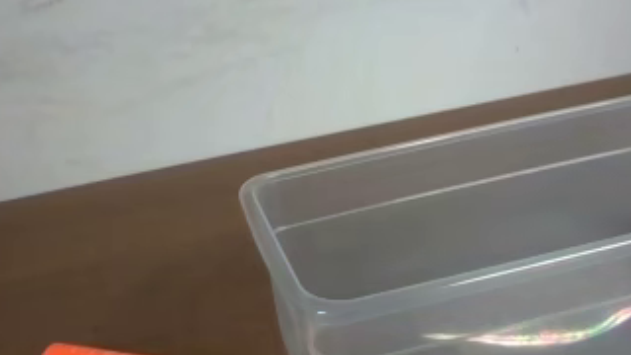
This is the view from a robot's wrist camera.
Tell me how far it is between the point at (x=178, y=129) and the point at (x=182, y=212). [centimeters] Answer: 11.4 cm
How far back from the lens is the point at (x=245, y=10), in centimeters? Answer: 60.1 cm
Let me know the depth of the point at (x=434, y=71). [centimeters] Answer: 68.3 cm
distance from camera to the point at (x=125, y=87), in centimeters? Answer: 59.6 cm
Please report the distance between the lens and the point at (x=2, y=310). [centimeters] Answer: 43.2 cm
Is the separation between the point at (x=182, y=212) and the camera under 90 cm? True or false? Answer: true
